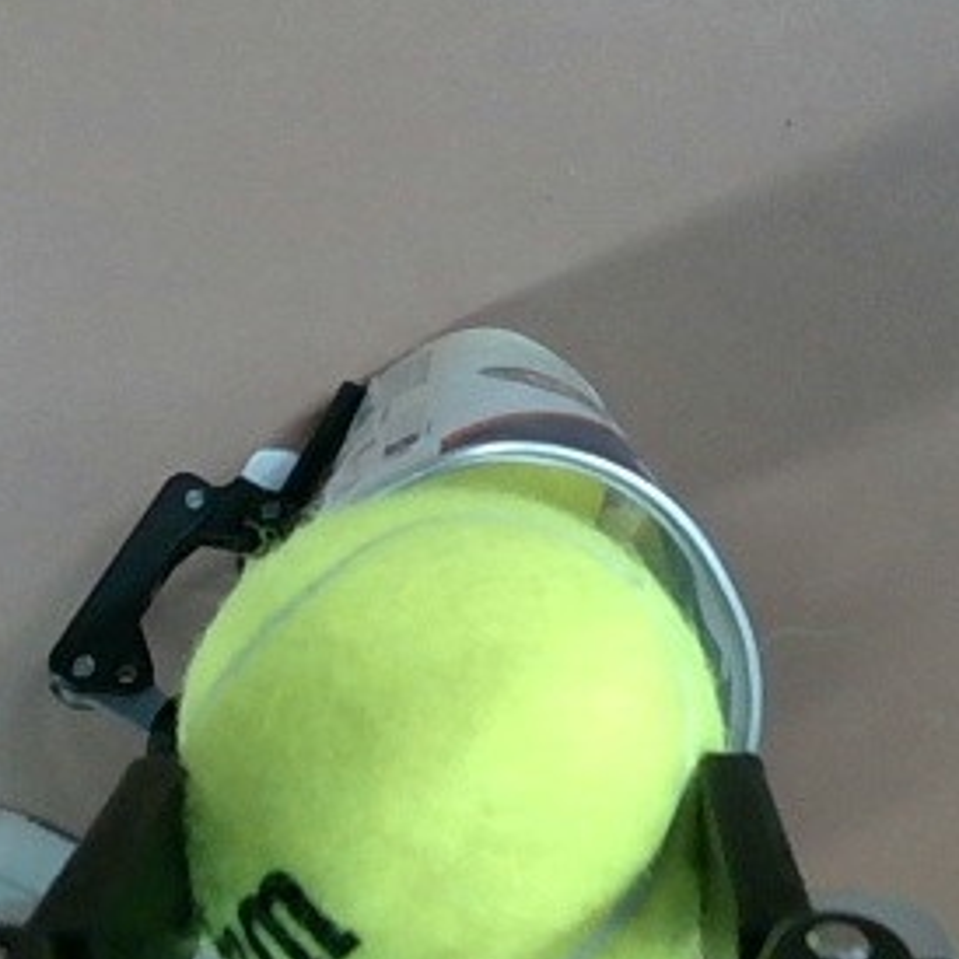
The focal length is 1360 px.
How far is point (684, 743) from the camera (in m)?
0.151
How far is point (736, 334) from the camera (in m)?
0.402
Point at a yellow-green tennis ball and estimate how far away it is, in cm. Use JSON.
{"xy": [449, 708], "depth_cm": 14.4}
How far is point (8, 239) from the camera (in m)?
0.388
